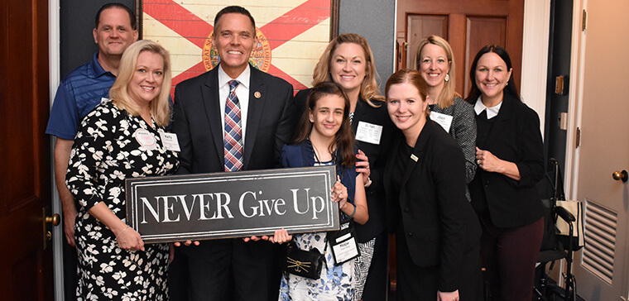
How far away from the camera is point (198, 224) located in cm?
187

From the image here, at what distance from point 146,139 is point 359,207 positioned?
1.01 meters

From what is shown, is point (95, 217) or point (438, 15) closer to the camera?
point (95, 217)

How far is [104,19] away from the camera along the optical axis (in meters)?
2.37

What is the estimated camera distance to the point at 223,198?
188cm

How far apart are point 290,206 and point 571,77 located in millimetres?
2794

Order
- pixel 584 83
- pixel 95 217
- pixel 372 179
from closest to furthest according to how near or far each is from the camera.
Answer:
1. pixel 95 217
2. pixel 372 179
3. pixel 584 83

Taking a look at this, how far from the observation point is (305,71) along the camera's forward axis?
113 inches

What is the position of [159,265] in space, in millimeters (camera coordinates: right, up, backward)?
(-723, -538, -2078)

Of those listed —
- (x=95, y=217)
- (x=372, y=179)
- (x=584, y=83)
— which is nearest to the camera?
(x=95, y=217)

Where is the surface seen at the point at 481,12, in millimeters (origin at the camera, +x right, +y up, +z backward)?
(1374, 1136, -3676)

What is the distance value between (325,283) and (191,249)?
68 cm

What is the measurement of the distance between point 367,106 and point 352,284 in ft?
3.09

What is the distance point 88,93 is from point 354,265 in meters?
1.59

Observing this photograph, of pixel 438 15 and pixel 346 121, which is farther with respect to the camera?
pixel 438 15

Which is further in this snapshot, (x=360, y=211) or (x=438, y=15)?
(x=438, y=15)

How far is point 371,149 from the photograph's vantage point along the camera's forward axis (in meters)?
2.38

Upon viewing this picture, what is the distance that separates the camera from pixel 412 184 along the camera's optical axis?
1.96m

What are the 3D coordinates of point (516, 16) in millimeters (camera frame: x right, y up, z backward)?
(1679, 1114, -3717)

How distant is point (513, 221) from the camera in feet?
7.69

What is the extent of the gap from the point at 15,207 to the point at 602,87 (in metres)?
3.61

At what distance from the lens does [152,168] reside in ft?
6.45

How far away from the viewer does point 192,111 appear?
220 centimetres
